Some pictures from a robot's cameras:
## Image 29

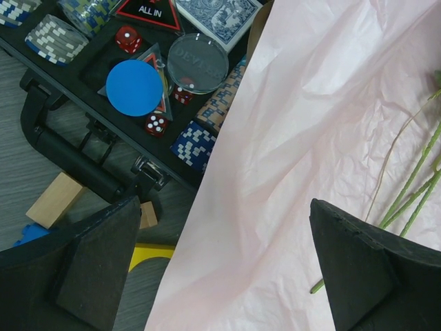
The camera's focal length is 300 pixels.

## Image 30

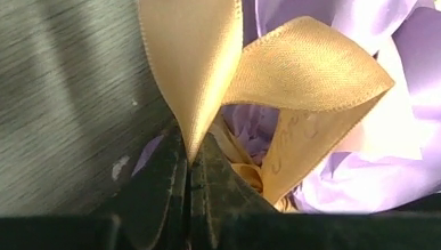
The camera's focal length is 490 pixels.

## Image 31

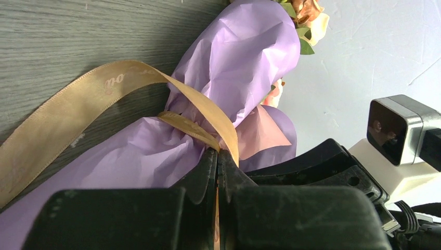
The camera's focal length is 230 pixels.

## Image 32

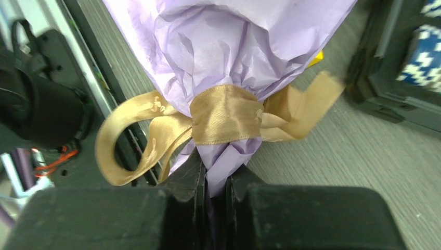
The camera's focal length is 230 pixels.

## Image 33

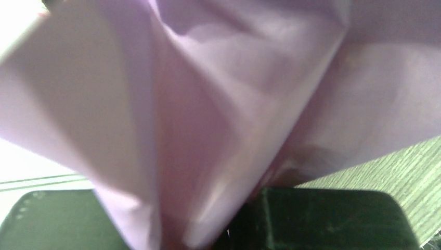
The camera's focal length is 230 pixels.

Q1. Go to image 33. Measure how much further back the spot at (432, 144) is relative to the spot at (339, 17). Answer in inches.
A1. 3.7

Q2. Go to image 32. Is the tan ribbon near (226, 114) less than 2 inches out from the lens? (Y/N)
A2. N.

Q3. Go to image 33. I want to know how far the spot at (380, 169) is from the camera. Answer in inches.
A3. 8.7

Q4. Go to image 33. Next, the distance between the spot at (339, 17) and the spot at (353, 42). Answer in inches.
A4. 0.5

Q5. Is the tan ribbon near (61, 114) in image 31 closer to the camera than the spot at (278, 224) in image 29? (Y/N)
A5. Y.

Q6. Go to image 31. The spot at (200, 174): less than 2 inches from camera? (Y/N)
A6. N.

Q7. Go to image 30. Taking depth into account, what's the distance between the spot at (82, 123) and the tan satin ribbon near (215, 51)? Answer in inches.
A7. 3.4

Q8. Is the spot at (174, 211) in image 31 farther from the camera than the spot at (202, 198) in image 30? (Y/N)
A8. N.

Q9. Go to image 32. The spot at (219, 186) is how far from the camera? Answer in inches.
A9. 3.5

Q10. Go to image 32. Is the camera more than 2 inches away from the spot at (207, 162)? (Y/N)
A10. Y.

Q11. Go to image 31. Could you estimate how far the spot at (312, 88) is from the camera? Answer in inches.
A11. 23.3

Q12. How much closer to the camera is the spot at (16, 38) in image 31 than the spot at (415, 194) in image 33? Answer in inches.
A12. 3.7

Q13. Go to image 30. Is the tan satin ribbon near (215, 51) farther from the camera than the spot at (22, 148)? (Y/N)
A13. N.

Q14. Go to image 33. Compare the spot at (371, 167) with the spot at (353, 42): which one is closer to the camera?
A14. spot at (353, 42)

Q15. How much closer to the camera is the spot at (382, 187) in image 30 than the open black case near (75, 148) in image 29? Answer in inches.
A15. 2.3

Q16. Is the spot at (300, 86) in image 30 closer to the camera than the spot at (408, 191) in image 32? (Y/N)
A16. Y.

